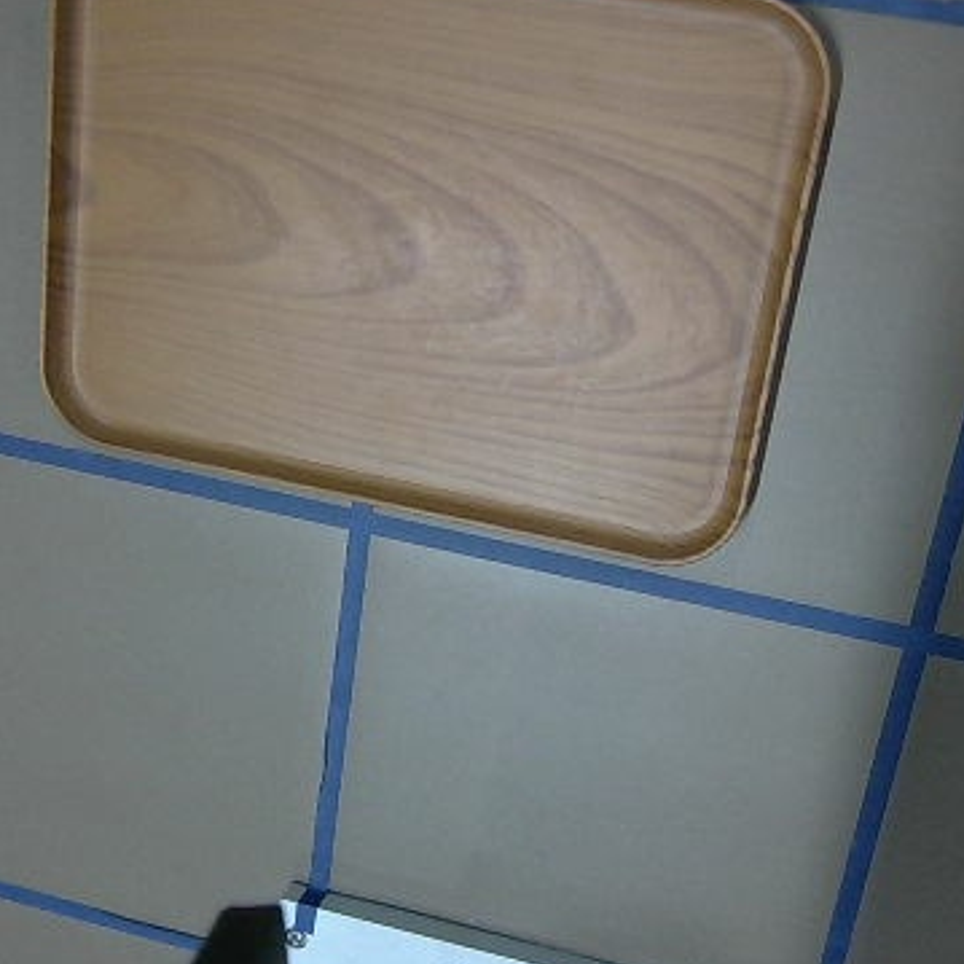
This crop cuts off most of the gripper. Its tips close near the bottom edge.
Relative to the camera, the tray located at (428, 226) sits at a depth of 19.6 in.
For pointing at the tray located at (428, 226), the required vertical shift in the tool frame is up.
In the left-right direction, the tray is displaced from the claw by 2.6 in left.
